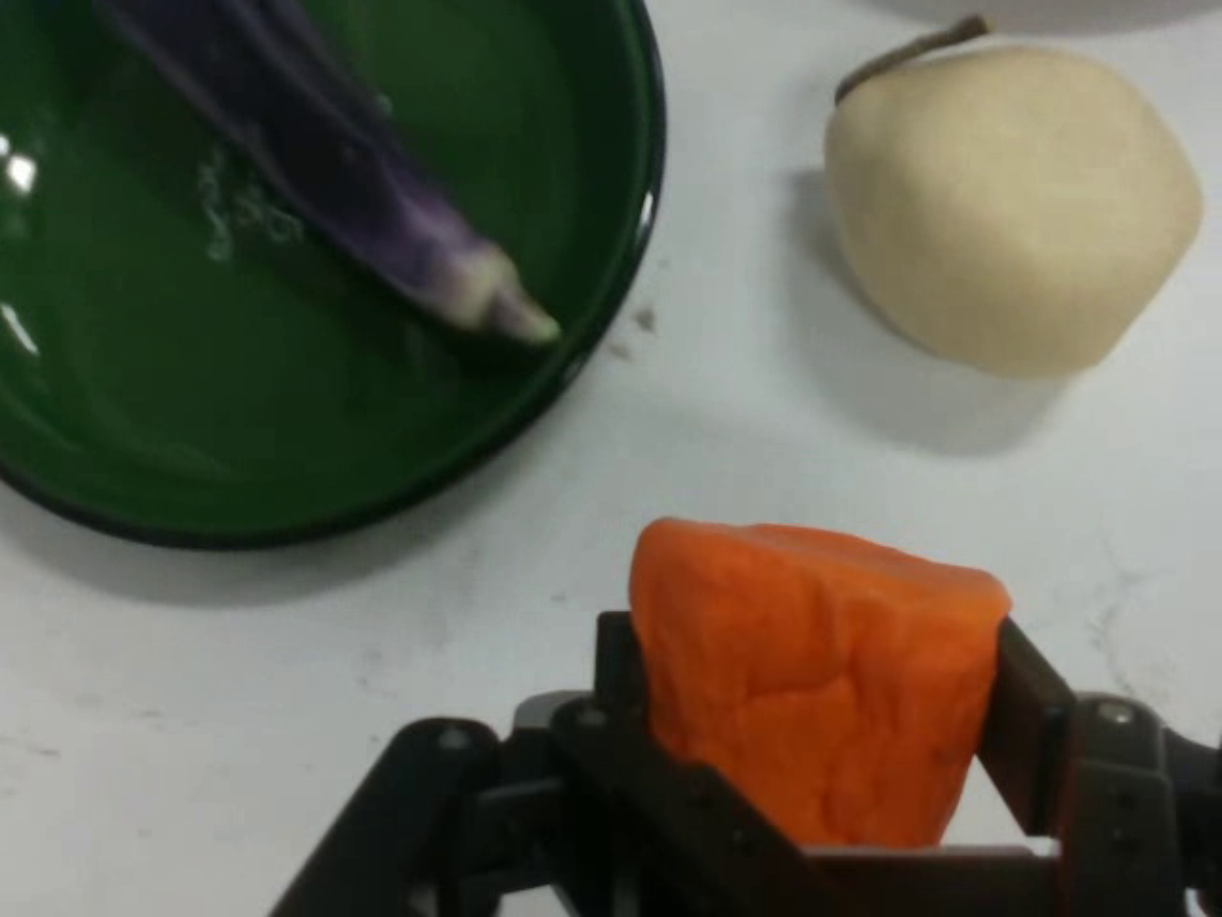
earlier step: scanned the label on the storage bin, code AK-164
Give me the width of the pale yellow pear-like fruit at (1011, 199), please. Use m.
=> 0.094m
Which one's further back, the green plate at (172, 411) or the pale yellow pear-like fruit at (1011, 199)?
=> The green plate
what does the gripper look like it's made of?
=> it looks like dark plastic or metal parts.
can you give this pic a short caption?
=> gripper holding an orange chunk near a green dish
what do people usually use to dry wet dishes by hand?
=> a dish towel
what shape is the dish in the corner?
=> it's round, though part of it is cut off by the photo's edge.
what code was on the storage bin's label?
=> AK-164
